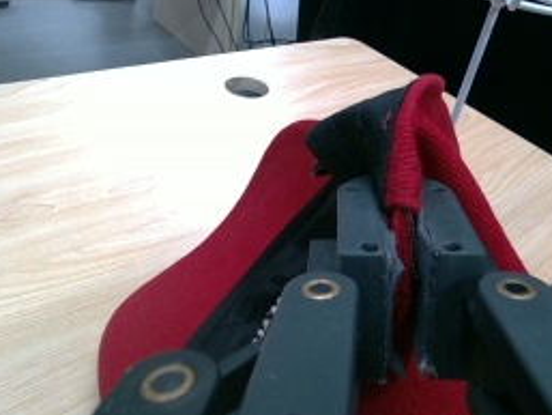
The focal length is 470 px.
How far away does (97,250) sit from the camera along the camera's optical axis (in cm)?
32.6

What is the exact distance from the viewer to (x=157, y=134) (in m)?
0.435

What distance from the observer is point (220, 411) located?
62 mm

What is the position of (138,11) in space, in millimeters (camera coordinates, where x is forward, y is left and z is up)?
(2117, 599, 866)

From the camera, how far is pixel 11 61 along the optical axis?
163.8 centimetres

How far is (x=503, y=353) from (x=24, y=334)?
10.94 inches

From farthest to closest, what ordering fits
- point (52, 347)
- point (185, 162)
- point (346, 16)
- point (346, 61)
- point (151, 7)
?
point (151, 7) → point (346, 16) → point (346, 61) → point (185, 162) → point (52, 347)

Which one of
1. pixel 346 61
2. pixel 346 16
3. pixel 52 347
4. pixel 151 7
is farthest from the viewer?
pixel 151 7

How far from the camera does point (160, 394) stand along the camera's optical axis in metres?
0.059

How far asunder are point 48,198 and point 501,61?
3.284 ft

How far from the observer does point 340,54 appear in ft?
2.121

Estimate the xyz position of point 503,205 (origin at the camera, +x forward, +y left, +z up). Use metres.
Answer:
(0.420, -0.218, 0.002)

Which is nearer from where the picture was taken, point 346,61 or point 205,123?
point 205,123

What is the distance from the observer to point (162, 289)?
0.278 metres

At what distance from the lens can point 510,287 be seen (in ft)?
0.223

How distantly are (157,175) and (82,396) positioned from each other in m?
0.184

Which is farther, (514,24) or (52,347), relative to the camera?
(514,24)

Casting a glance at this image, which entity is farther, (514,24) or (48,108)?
(514,24)

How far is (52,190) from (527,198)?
41.8 centimetres

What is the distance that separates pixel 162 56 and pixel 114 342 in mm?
1717

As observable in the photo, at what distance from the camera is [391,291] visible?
8.3 centimetres

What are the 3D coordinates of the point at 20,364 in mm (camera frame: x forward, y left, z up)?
(263, 130, -81)

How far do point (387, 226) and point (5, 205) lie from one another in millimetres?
330
